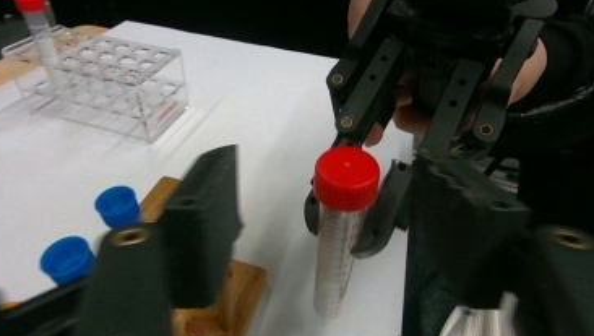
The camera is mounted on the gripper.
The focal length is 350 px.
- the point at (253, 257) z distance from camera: 11 inches.
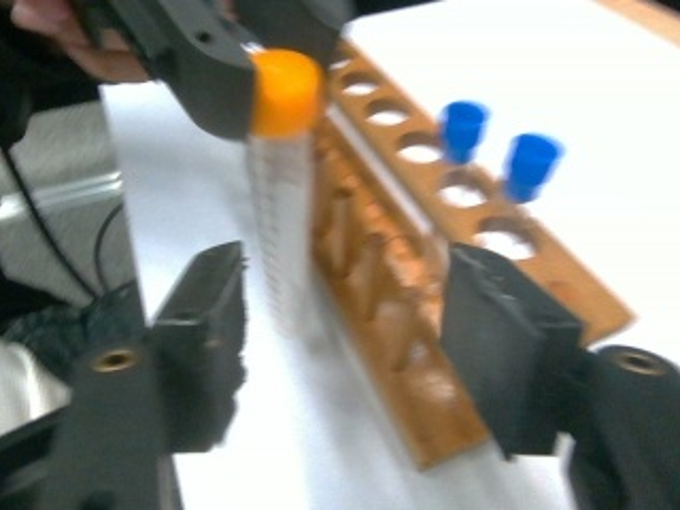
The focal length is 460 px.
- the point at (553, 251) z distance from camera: 7 inches.
